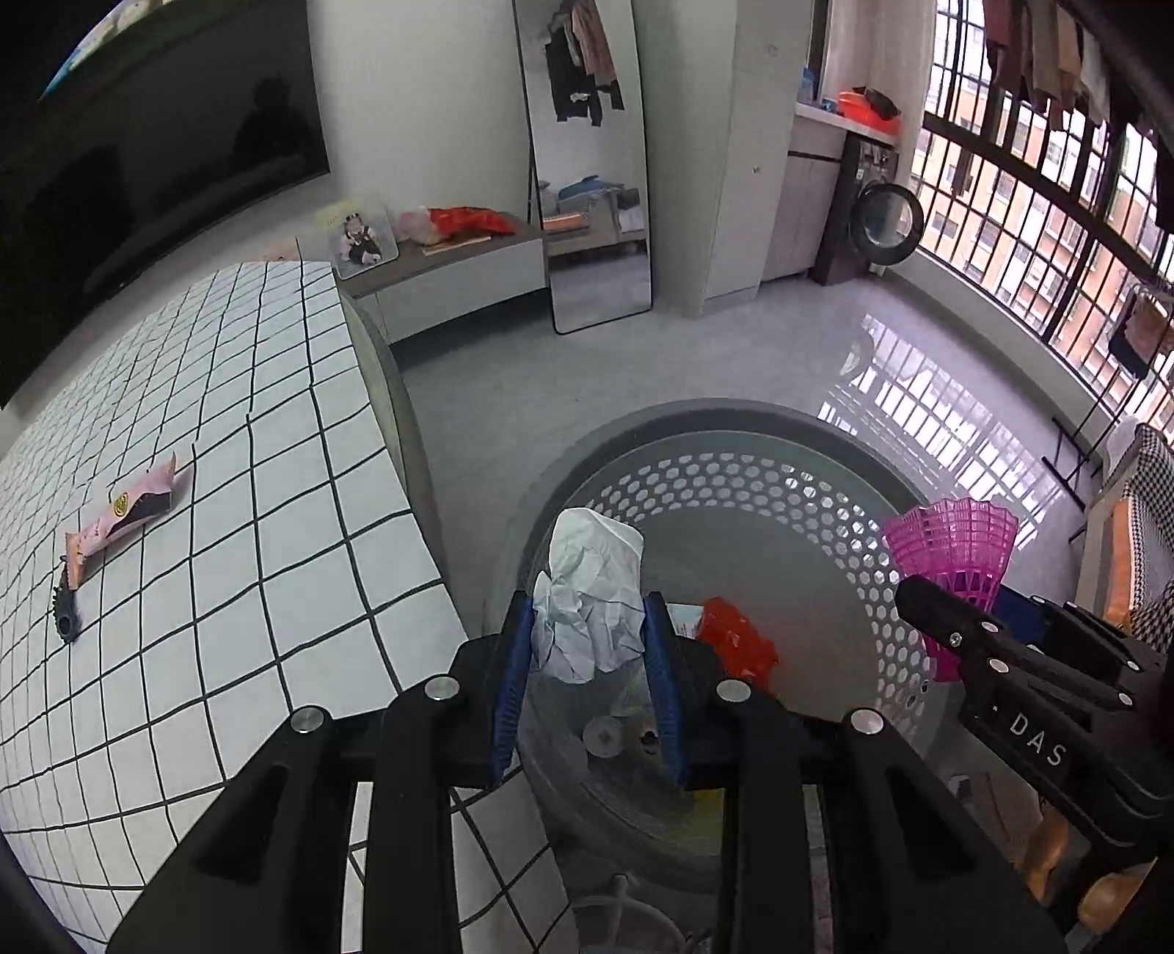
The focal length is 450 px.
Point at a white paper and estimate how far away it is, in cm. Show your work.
Pixel: (588, 607)
Endpoints: (533, 594), (641, 597)
Apparent size = √((641 - 533)² + (597 - 594)²) = 108 px
Actual size ≈ 2.9 cm
Distance = focal length · actual size / apparent size = 450 · 2.9 / 108 = 12.1 cm
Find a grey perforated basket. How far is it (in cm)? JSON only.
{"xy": [764, 508], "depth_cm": 31.1}
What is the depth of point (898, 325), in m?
1.74
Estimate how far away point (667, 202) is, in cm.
133.4
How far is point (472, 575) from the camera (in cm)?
94.1
